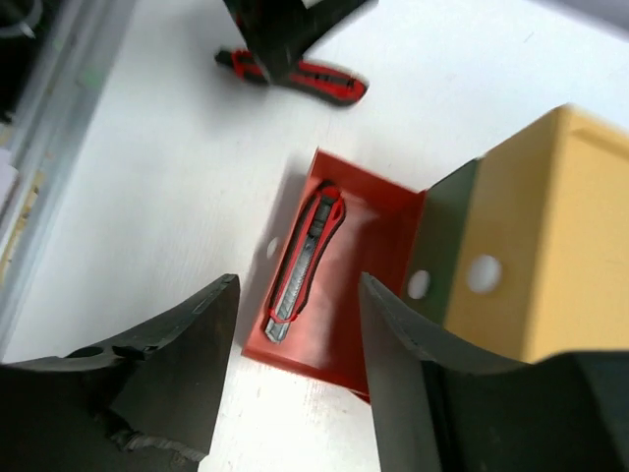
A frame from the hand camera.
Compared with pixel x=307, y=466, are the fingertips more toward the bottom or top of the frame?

The fingertips are closer to the top edge than pixel x=307, y=466.

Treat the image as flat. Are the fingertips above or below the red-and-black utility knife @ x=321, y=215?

The fingertips appear below the red-and-black utility knife @ x=321, y=215 in the image.

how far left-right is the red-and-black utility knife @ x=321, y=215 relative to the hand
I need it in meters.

0.012 m to the right to line up with the red-and-black utility knife @ x=321, y=215.

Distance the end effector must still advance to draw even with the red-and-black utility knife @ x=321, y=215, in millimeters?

Roughly 170 mm ahead of the tips.

